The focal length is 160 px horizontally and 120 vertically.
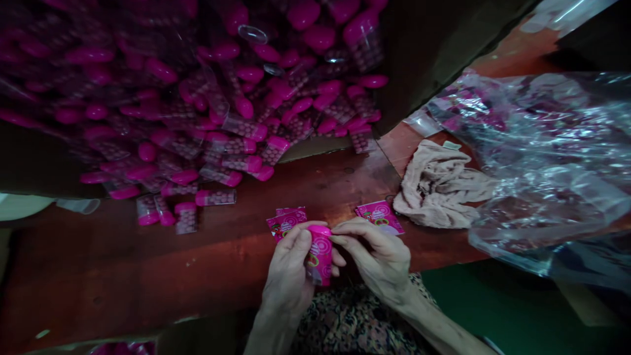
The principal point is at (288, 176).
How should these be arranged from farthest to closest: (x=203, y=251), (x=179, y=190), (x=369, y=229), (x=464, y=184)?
(x=179, y=190), (x=203, y=251), (x=464, y=184), (x=369, y=229)

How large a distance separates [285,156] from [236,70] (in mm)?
179

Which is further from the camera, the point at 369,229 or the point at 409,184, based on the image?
the point at 409,184

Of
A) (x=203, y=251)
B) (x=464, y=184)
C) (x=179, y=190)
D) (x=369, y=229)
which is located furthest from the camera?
(x=179, y=190)

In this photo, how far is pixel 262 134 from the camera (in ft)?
0.875

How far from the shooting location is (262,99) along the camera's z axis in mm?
272

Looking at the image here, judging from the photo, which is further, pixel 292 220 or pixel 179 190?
pixel 179 190

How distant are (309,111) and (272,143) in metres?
0.110

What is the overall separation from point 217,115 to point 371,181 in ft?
0.945

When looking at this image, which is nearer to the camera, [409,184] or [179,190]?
[409,184]

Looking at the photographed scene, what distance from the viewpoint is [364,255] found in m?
0.159

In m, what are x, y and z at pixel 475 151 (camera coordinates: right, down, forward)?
(0.298, -0.054, 0.248)

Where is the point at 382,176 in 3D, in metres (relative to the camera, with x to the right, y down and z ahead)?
(0.166, -0.001, 0.276)

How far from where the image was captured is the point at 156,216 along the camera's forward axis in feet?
0.916

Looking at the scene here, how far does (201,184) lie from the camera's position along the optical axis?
12.05 inches

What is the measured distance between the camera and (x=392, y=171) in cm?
27.6

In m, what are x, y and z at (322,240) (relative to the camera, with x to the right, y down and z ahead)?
(0.038, 0.097, 0.175)

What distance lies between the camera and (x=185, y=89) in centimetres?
22.4

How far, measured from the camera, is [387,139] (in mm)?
297

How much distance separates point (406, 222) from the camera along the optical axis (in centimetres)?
24.7

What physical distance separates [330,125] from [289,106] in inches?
3.52

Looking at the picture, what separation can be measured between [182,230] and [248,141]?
0.769 feet

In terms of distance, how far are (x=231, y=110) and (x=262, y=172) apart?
14.2 centimetres
